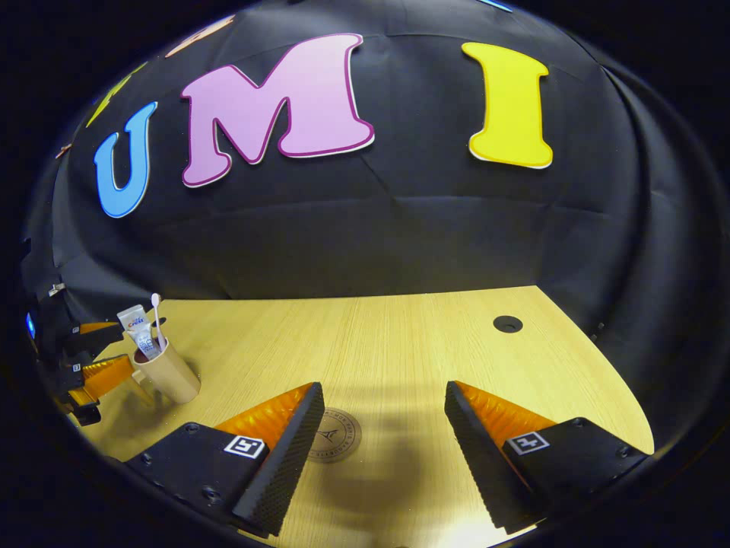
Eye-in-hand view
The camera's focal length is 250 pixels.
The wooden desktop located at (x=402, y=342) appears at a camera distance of 0.366 metres.
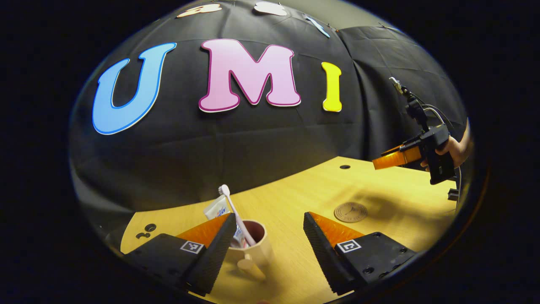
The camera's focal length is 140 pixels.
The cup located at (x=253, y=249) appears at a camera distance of 0.133 metres.
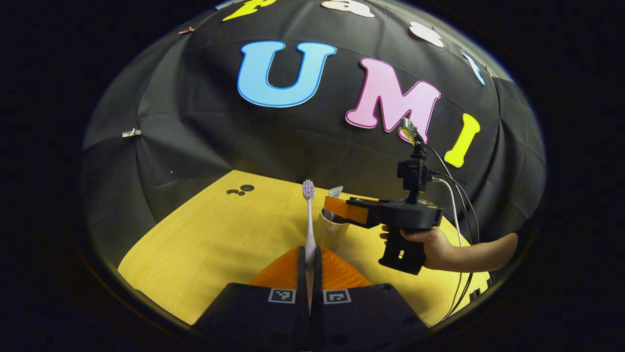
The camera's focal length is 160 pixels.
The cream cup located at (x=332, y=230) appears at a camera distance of 0.310 metres.
